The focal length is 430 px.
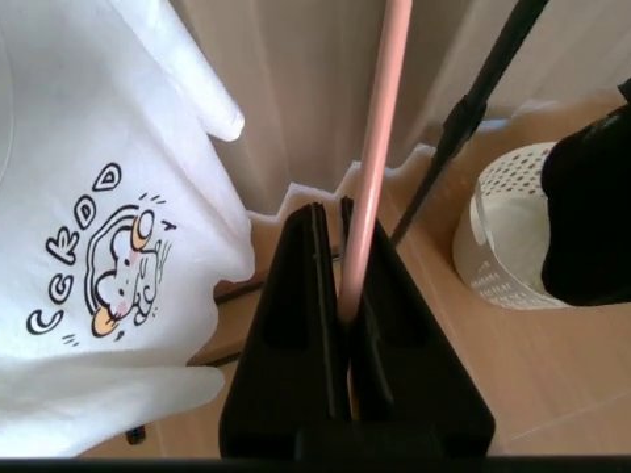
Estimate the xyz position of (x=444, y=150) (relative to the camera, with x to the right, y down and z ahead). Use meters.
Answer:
(0.150, -0.098, 0.493)

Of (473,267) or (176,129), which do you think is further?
(473,267)

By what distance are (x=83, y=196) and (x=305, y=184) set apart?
87.4 cm

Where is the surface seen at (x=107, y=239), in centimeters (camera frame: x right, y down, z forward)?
(-21.2, 0.3, 43.3)

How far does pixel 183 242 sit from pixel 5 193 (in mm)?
323

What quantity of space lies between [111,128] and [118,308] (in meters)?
0.20

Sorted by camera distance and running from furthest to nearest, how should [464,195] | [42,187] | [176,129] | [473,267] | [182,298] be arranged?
[464,195]
[473,267]
[182,298]
[176,129]
[42,187]

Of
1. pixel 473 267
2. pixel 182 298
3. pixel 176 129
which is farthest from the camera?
pixel 473 267

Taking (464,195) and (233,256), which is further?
(464,195)

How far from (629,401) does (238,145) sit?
1.14 metres

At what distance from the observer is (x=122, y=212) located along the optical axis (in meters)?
0.44

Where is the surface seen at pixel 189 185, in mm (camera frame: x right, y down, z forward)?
(-160, -66, 552)

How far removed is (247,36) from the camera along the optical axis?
2.099 ft

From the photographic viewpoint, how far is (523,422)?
108.0cm

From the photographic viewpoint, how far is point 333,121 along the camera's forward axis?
0.94 metres

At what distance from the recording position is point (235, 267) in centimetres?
78.2

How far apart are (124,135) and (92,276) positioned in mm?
141

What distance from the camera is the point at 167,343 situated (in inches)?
24.73

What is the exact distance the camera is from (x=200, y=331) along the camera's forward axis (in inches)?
29.94

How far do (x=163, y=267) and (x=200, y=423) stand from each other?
0.69 meters

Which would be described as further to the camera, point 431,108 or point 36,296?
point 431,108

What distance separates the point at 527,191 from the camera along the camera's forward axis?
3.912ft

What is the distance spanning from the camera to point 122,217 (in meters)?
0.45
